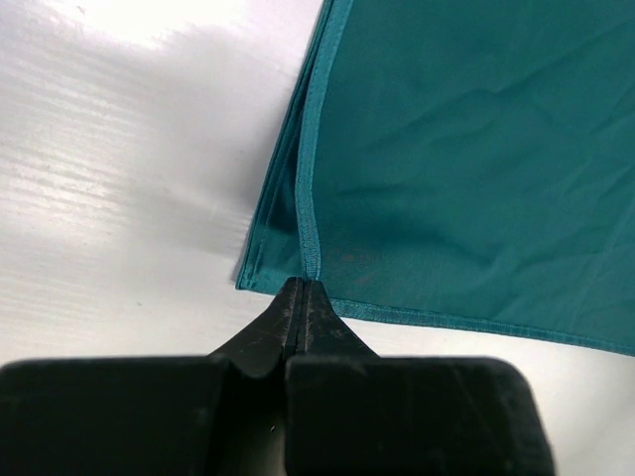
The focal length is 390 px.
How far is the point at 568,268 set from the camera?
0.278 meters

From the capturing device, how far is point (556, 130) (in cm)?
22.8

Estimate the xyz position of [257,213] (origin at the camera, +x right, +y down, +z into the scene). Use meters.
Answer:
(-0.031, -0.015, 0.193)

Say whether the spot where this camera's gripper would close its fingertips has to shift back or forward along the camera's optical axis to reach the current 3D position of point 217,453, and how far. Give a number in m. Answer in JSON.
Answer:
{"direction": "back", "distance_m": 0.112}

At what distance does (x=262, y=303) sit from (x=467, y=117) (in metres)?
0.150

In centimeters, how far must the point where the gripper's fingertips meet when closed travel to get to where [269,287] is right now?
6.5

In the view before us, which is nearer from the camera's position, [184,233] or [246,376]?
[246,376]

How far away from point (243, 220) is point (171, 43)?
0.268ft

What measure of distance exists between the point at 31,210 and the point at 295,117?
0.120 m

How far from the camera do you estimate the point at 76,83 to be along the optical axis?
149mm

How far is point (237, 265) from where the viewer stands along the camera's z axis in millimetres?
201

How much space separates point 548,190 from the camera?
0.801ft

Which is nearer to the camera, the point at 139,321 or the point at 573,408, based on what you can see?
the point at 139,321

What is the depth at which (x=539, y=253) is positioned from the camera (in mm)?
263

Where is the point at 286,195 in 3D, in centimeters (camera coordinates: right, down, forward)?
(-1.7, -2.4, 19.2)

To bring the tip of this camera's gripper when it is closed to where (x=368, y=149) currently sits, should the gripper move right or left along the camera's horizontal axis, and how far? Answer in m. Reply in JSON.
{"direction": "right", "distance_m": 0.030}

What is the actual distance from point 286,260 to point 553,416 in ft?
1.068

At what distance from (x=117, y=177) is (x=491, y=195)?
20.1cm

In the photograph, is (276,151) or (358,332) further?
(358,332)

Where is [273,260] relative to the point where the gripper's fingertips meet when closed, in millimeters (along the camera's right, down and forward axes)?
(-19, -7, 56)

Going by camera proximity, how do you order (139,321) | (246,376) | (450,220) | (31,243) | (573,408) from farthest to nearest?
1. (573,408)
2. (450,220)
3. (139,321)
4. (31,243)
5. (246,376)

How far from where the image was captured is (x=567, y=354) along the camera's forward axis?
33.0 centimetres

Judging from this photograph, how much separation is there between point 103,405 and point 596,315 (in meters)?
0.378

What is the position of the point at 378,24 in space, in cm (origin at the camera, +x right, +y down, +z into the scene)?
(2.6, -9.9, 17.4)

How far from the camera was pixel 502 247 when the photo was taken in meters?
0.250

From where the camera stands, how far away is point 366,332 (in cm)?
24.8

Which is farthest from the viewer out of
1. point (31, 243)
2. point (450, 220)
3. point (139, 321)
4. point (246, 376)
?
point (450, 220)
